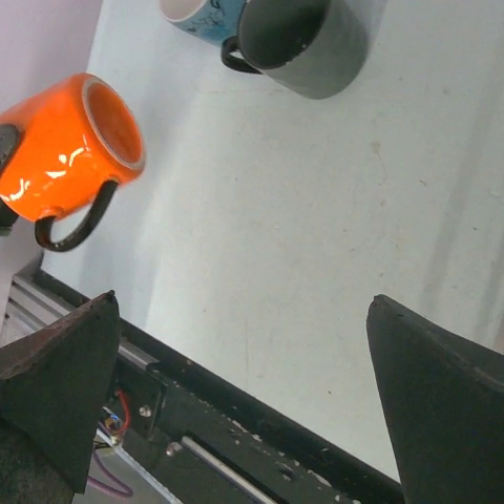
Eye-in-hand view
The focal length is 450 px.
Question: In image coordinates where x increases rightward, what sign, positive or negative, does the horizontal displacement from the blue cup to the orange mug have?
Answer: negative

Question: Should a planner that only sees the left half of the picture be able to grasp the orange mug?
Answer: yes

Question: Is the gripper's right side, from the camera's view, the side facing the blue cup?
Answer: no

